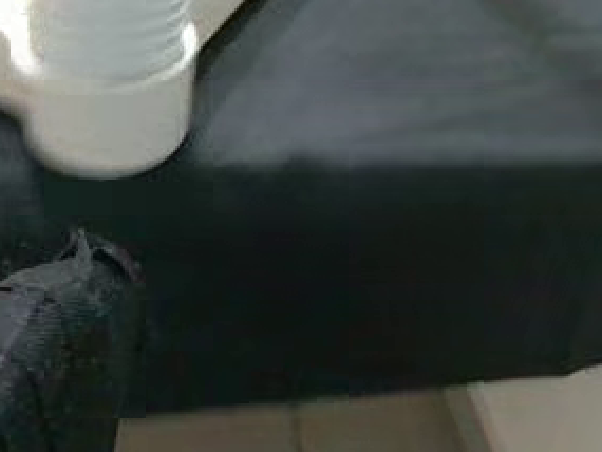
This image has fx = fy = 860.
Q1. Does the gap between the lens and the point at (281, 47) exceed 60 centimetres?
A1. No.

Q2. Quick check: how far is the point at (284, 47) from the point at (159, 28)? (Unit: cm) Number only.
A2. 9.3

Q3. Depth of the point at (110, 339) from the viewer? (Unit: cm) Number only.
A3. 9.2

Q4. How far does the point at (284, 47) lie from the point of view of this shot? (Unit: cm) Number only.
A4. 32.7

